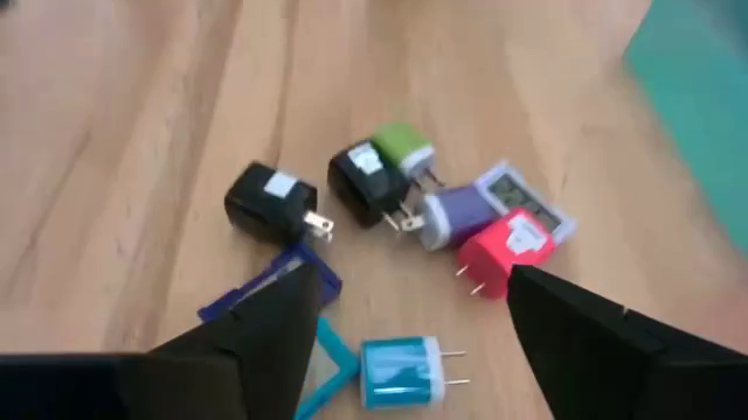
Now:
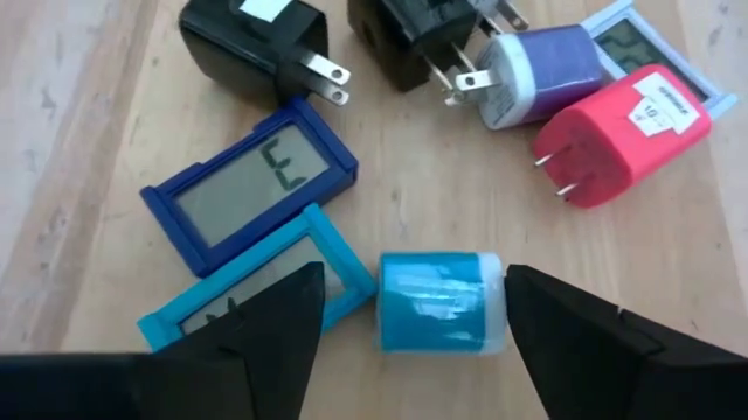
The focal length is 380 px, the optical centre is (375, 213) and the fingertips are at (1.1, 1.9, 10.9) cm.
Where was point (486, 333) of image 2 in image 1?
[432, 389]
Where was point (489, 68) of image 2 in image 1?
[421, 214]
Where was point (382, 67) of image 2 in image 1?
[353, 214]
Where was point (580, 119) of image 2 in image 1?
[477, 246]
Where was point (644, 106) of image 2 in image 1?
[514, 236]
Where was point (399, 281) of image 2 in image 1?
[375, 358]
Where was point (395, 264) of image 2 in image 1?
[372, 347]
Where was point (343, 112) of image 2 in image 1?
[329, 247]
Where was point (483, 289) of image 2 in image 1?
[428, 361]
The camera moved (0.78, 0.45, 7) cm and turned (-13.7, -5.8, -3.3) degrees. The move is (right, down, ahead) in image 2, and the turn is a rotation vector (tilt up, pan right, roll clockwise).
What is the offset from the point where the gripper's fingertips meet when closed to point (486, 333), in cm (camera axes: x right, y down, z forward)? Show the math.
Same point in image 1: (432, 389)
Lens distortion: small
With the camera's turn undone = (432, 389) rotated by (13.7, 5.8, 3.3) degrees = (459, 294)
Parallax in y = 294 − 333 = -39 px
Pixels from centre = 294 − 213 = 81 px
Depth = (focal length × move down − pixels from centre × move ahead) / parallax = (380 × 0.45 − 81 × 7) / (-39) = (171 − 567) / (-39) = -396 / (-39) = 10.2 cm
Right of the camera = (x − centre x) × depth / focal length = (486 − 375) × 10.2 / 380 = 3.0 cm
Down from the camera = (y − centre y) × depth / focal length = (333 − 213) × 10.2 / 380 = 3.2 cm
Offset = (right, down, depth) − fingertips = (3.0, 3.2, 10.2) − (1.1, 1.9, 10.9) = (1.9, 1.3, -0.7) cm
Between the fingers? maybe
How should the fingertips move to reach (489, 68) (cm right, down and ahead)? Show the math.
Same point in image 1: (421, 214)
Lens distortion: small
With the camera's turn undone = (421, 214) rotated by (13.7, 5.8, 3.3) degrees = (465, 125)
Parallax in y = 125 − 68 = 57 px
Pixels from centre = 125 − 213 = -88 px
Depth = (focal length × move down − pixels from centre × move ahead) / parallax = (380 × 0.45 − (-88) × 7) / 57 = (171 − (-616)) / 57 = 787 / 57 = 13.8 cm
Right of the camera = (x − centre x) × depth / focal length = (489 − 375) × 13.8 / 380 = 4.1 cm
Down from the camera = (y − centre y) × depth / focal length = (68 − 213) × 13.8 / 380 = -5.3 cm
Offset = (right, down, depth) − fingertips = (4.1, -5.3, 13.8) − (1.1, 1.9, 10.9) = (3.0, -7.2, 2.9) cm
Between the fingers? no
